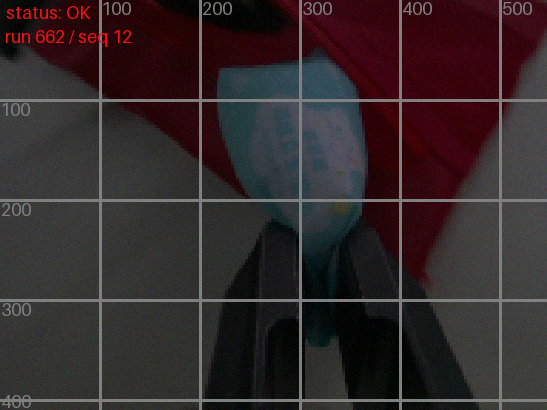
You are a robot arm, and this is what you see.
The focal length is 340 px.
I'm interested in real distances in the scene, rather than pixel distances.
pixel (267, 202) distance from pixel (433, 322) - 4 cm.
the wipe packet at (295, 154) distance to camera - 7 cm.
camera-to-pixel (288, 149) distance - 7 cm.
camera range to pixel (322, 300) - 7 cm.
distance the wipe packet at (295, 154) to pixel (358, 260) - 3 cm.
